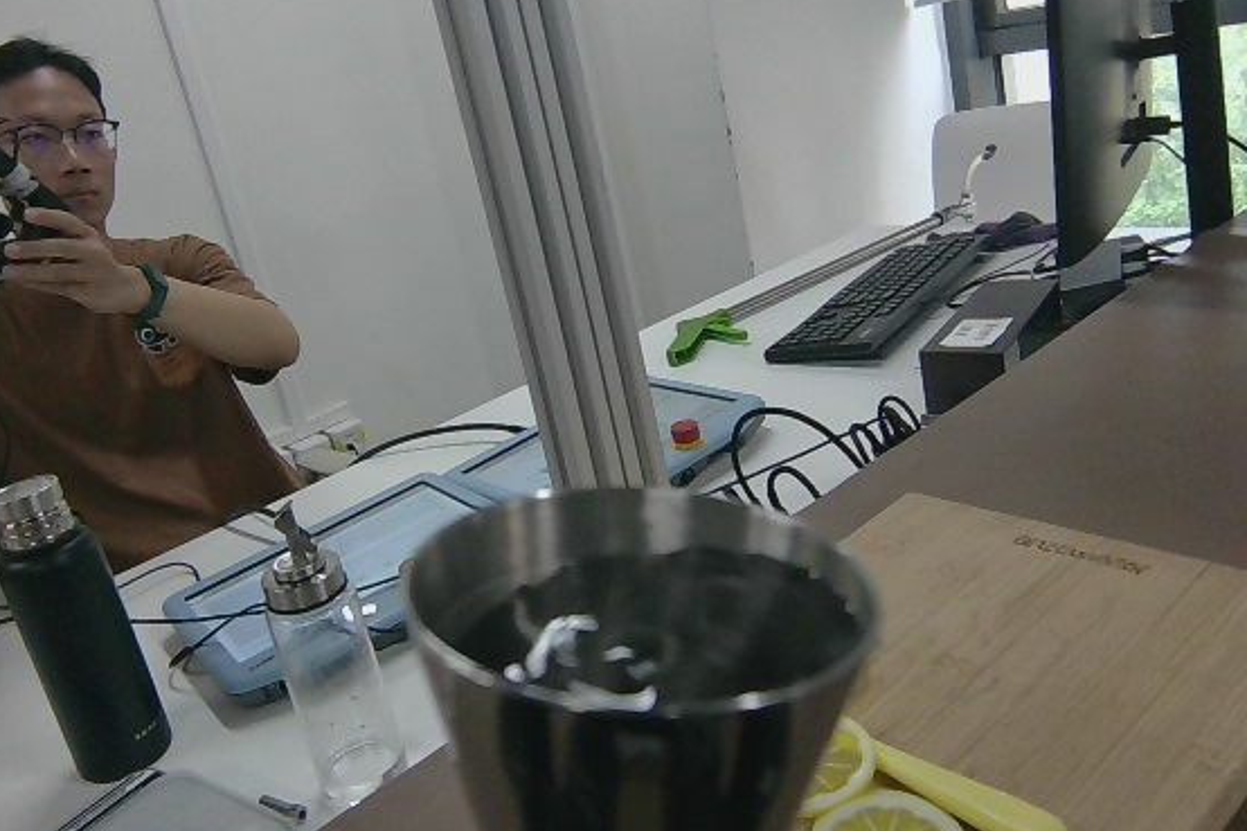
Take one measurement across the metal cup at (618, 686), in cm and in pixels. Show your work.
True size ≈ 7.2 cm
Edges: (433, 686), (847, 686)
Apparent size = 847 − 433 = 414 px
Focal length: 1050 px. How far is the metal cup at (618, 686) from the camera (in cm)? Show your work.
Distance = focal length × true size / apparent size = 1050 × 7.2 / 414 = 18.3 cm
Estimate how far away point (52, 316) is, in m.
1.392
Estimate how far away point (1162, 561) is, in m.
0.537
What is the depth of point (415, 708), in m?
0.758
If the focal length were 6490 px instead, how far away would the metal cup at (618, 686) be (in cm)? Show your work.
Distance = focal length × true size / apparent size = 6490 × 7.2 / 414 = 112.9 cm
